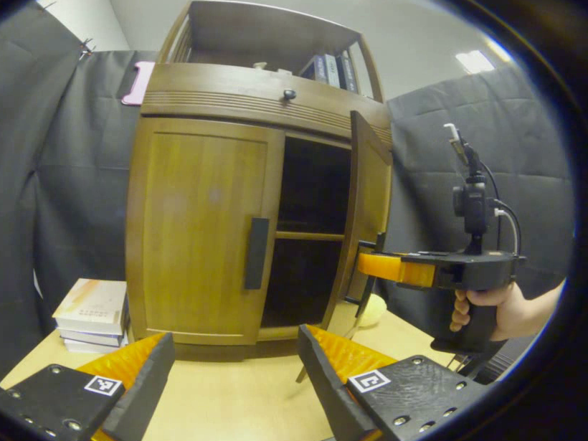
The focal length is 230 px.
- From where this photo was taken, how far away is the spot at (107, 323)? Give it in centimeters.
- ~33.2 cm
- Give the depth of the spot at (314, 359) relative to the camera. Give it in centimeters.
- ~11.3 cm
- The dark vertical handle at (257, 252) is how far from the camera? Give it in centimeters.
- ~41.2 cm
